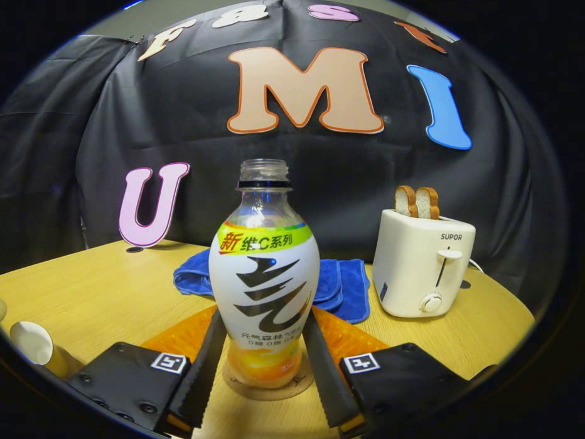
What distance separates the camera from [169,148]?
1.580ft

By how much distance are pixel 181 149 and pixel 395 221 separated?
558 millimetres

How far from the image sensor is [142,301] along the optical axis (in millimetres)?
235

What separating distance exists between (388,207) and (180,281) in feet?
1.52

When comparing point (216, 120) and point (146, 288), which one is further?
point (216, 120)

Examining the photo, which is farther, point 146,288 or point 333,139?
point 333,139

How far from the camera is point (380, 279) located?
31.1 centimetres

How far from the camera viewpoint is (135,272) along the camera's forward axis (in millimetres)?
331

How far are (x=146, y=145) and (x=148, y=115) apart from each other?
0.13 m

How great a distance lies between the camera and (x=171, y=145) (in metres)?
0.48

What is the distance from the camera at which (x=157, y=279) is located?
316mm

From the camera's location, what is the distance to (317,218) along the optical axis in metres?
0.46

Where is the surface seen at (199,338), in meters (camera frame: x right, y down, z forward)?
(-0.049, 0.076, 0.084)

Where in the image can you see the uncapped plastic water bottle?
(264, 286)

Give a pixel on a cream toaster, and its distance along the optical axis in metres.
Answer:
(422, 267), 0.209 metres

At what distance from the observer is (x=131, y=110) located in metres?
0.43

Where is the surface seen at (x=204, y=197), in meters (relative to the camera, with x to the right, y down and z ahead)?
(-0.234, -0.068, 0.498)

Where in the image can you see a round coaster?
(268,393)

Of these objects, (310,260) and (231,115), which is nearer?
(310,260)
